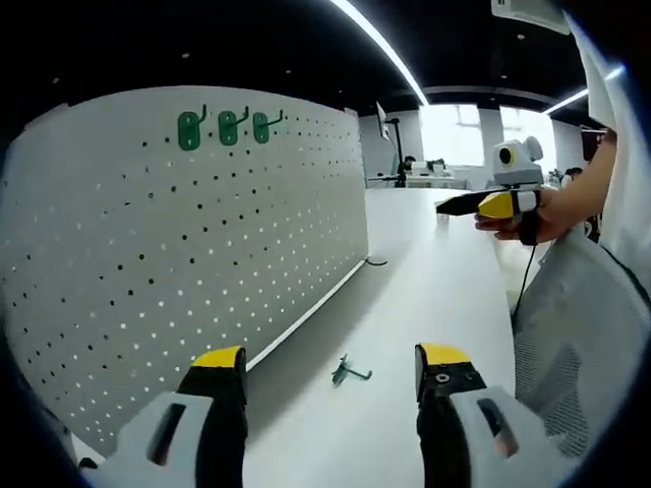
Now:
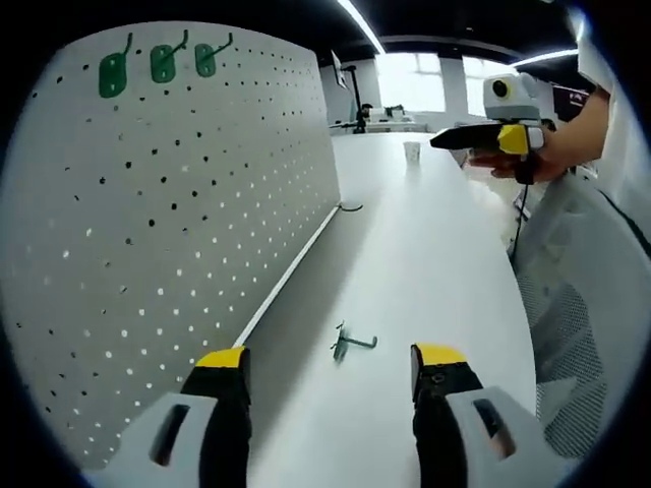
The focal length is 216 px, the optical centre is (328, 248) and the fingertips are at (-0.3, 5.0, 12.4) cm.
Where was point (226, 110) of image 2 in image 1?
[276, 171]
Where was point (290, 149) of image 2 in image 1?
[326, 206]
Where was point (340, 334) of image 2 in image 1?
[342, 364]
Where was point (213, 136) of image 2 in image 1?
[264, 193]
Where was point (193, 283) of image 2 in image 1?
[217, 312]
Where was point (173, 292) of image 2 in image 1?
[199, 316]
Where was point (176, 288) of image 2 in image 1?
[202, 313]
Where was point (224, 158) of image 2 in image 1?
[271, 211]
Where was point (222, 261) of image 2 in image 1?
[244, 300]
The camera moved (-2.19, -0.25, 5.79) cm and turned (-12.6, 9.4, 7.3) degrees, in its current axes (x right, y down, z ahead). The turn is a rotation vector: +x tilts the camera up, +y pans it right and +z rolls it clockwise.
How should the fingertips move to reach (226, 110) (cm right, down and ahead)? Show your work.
Match in image 1: (276, 171)
Lens distortion: too large to triangulate
Depth ≈ 17.3 cm
Right of the camera ≈ -10.7 cm
Down from the camera ≈ -14.5 cm
Offset = (right, down, depth) - fingertips = (-10.7, -14.5, 17.3) - (-0.3, 5.0, 12.4) = (-10.4, -19.5, 4.9) cm
If I closed now, would that point be between the fingertips? no
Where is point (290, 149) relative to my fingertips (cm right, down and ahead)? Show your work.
Match in image 1: (326, 206)
Lens distortion: too large to triangulate
Depth ≈ 29.5 cm
Right of the camera ≈ -5.7 cm
Down from the camera ≈ -14.7 cm
Offset = (right, down, depth) - fingertips = (-5.7, -14.7, 29.5) - (-0.3, 5.0, 12.4) = (-5.4, -19.7, 17.1) cm
If I closed now, would that point be between the fingertips? no
